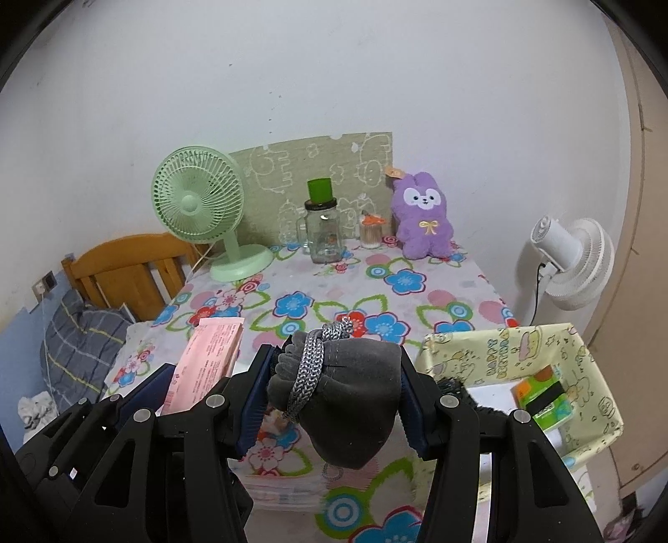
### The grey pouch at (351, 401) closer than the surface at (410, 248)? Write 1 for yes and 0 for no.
1

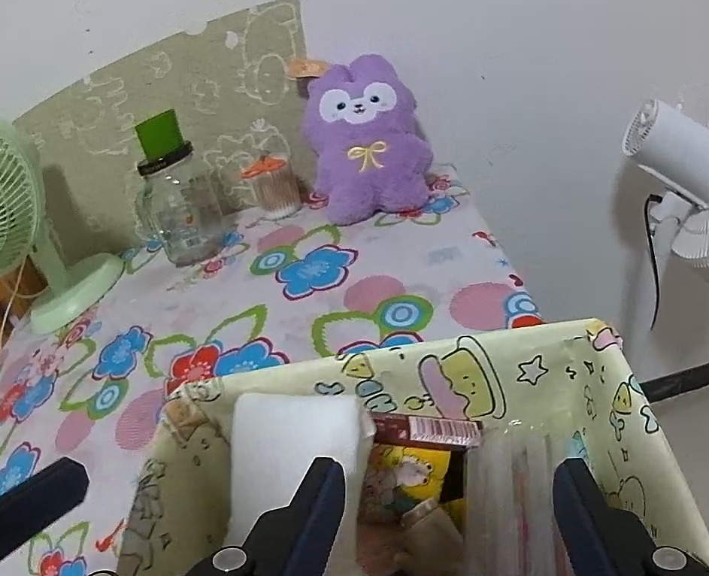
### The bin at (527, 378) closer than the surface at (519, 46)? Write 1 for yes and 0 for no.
1

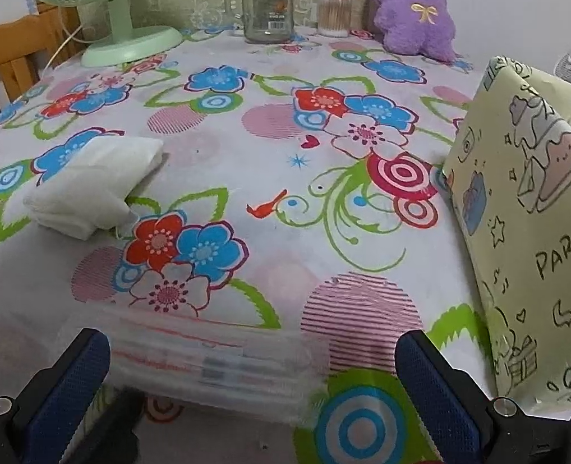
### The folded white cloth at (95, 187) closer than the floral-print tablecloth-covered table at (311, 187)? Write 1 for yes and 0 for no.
1

